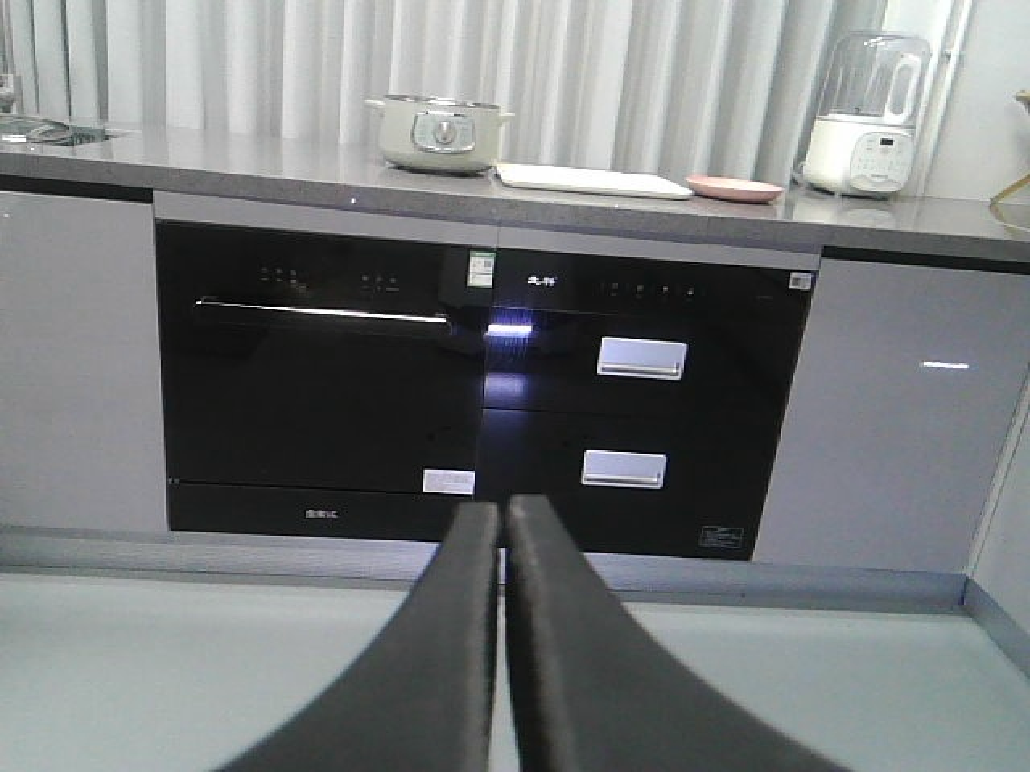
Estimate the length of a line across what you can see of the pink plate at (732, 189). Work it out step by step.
Real size ≈ 17.8 cm
Edge pixels: (687, 184), (780, 195)
Size in pixels = sqrt((780 - 687)^2 + (195 - 184)^2) = 94 px
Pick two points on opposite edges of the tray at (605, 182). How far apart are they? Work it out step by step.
Real size ≈ 38.1 cm
Edge pixels: (496, 174), (690, 189)
Size in pixels = sqrt((690 - 496)^2 + (189 - 174)^2) = 195 px
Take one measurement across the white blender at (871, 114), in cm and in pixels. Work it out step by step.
Real size ≈ 22.8 cm
Edge pixels: (819, 106), (914, 121)
Size in pixels = sqrt((914 - 819)^2 + (121 - 106)^2) = 96 px
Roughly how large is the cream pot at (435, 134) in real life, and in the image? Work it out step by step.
Real size ≈ 23.5 cm
Edge pixels: (379, 129), (499, 141)
Size in pixels = sqrt((499 - 379)^2 + (141 - 129)^2) = 121 px
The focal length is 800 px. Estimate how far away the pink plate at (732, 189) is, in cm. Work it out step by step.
Distance = focal length * real size / size in pixels = 800 * 17.8 / 94 = 151.5 cm
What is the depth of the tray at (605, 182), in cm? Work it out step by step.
Distance = focal length * real size / size in pixels = 800 * 38.1 / 195 = 156.3 cm
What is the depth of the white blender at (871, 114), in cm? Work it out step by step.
Distance = focal length * real size / size in pixels = 800 * 22.8 / 96 = 190.0 cm
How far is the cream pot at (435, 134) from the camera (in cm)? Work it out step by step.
Distance = focal length * real size / size in pixels = 800 * 23.5 / 121 = 155.4 cm
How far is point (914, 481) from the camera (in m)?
1.603
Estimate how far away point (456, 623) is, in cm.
8.2
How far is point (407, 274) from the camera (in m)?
1.408
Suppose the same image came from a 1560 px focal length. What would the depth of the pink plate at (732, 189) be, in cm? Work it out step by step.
Distance = focal length * real size / size in pixels = 1560 * 17.8 / 94 = 295.4 cm
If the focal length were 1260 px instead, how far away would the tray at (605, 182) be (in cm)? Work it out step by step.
Distance = focal length * real size / size in pixels = 1260 * 38.1 / 195 = 246.2 cm
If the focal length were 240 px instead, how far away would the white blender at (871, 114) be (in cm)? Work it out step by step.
Distance = focal length * real size / size in pixels = 240 * 22.8 / 96 = 57.0 cm
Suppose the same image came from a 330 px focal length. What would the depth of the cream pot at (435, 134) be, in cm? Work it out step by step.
Distance = focal length * real size / size in pixels = 330 * 23.5 / 121 = 64.1 cm
